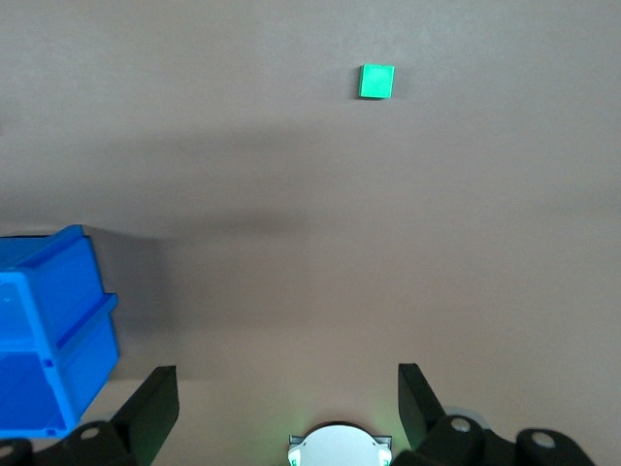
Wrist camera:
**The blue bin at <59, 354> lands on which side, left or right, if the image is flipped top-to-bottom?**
left

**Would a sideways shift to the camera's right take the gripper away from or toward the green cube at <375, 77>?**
toward

